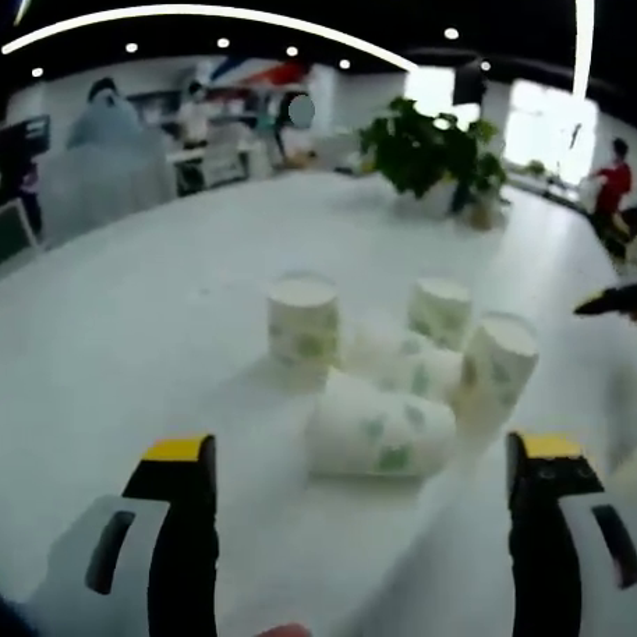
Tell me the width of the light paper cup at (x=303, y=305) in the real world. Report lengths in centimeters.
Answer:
5.2 centimeters.
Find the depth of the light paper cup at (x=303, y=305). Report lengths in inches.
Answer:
8.1 inches.
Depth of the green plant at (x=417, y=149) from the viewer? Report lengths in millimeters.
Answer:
587 millimeters.
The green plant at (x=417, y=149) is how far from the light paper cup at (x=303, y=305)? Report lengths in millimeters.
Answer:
553 millimeters.
